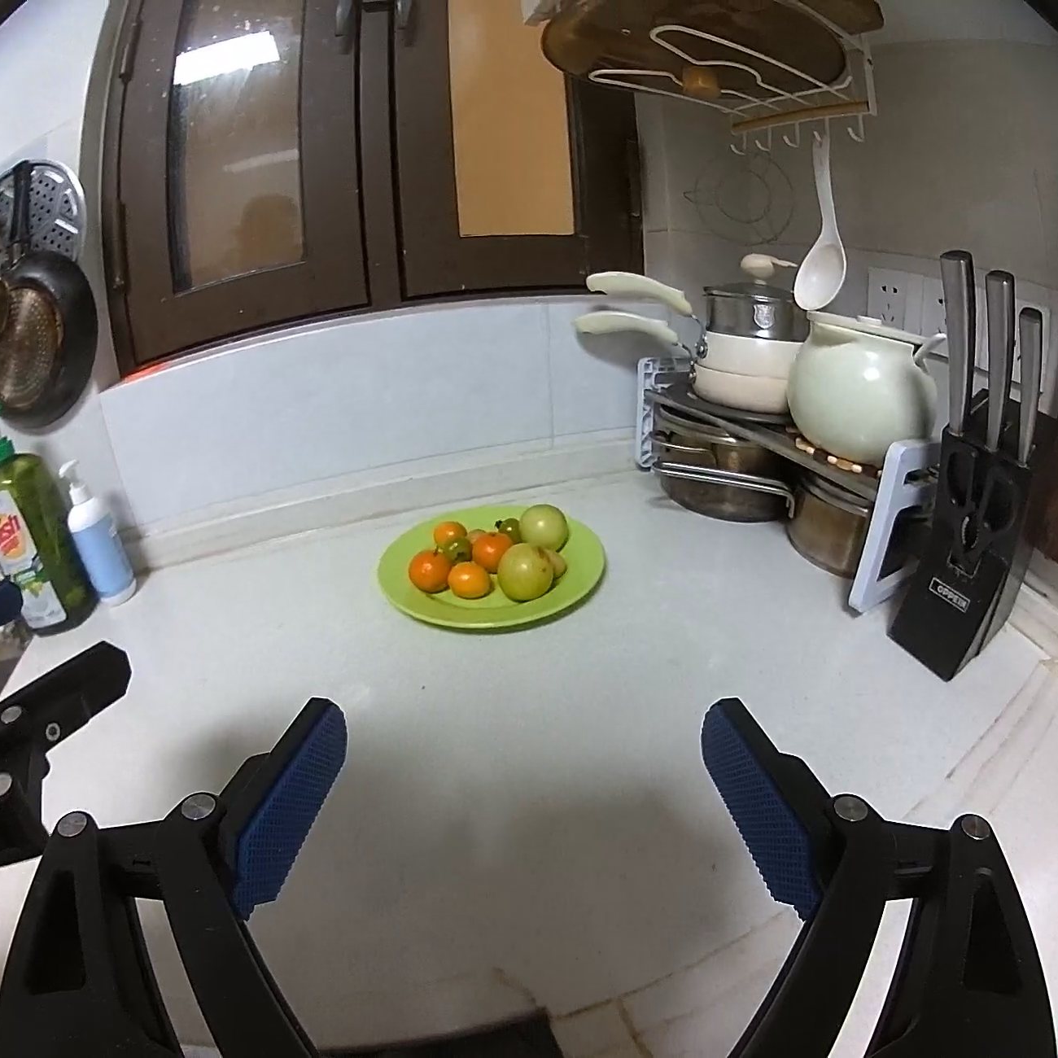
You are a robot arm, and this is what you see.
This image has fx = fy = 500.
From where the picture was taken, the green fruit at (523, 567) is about 42.3 cm away.
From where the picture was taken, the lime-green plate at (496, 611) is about 42.0 cm away.
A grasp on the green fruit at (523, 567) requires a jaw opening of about 4.8 cm.
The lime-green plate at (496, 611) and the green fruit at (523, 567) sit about 4.3 cm from each other.
